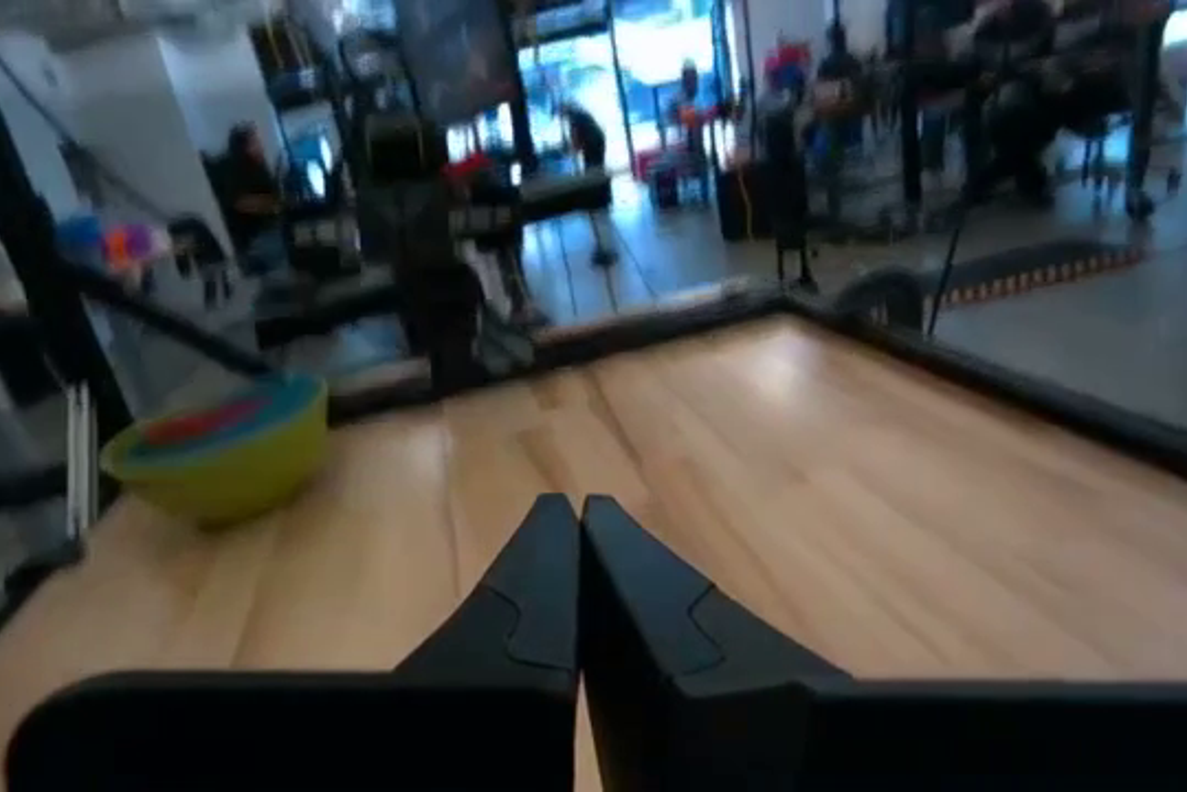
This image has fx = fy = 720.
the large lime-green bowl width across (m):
0.16
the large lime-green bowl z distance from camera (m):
0.54
